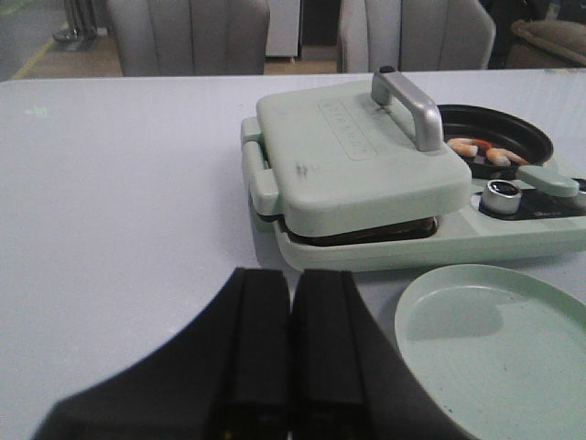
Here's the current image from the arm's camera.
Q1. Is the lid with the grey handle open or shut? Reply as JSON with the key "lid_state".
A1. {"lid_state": "shut"}

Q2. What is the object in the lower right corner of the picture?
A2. A pale green plate

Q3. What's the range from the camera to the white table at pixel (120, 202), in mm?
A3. 531

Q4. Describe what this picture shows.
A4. A gripper reaches over a white table holding a pale toy cooking set and a plate, with chairs behind the table.

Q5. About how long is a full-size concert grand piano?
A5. About 2.7 metres

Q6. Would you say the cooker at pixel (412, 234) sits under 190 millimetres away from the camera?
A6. nope

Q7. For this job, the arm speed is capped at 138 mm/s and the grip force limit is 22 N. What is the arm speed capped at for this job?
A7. 138 mm/s

